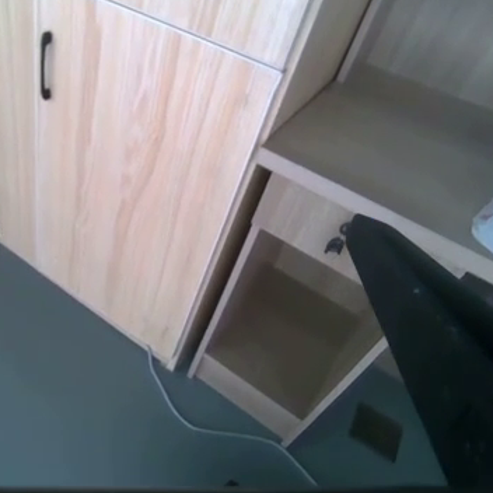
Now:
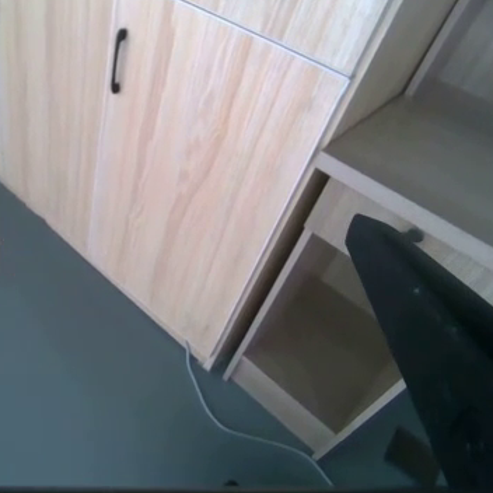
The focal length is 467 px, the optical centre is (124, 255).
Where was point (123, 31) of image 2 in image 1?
[48, 34]
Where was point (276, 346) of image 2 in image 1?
[236, 340]
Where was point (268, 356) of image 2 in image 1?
[229, 351]
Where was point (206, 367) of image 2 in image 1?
[169, 368]
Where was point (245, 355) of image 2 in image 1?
[207, 351]
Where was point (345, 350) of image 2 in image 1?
[303, 336]
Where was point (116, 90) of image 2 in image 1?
[47, 96]
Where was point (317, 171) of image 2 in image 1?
[258, 167]
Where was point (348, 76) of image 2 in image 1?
[280, 70]
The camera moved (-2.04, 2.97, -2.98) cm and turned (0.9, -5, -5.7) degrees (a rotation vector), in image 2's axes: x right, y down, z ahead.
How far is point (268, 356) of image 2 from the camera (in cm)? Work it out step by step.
Same point in image 1: (229, 351)
Lens distortion: small
With the camera's turn undone = (229, 351) rotated by (-0.9, 5, 5.7) degrees = (262, 373)
Shift in y = 373 - 356 = 17 px
Pixels from centre = 373 - 255 = 118 px
Depth = (focal length * move down - pixels from centre * move ahead) / shift = (467 * 2.97 - 118 * (-2.98)) / 17 = (1386.99 - (-351.64)) / 17 = 1738.63 / 17 = 102.3 cm
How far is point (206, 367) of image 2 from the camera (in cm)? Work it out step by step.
Same point in image 1: (169, 368)
Lens distortion: small
With the camera's turn undone = (169, 368) rotated by (-0.9, 5, 5.7) degrees = (199, 383)
Shift in y = 383 - 367 = 16 px
Pixels from centre = 383 - 255 = 128 px
Depth = (focal length * move down - pixels from centre * move ahead) / shift = (467 * 2.97 - 128 * (-2.98)) / 16 = (1386.99 - (-381.44)) / 16 = 1768.43 / 16 = 110.5 cm
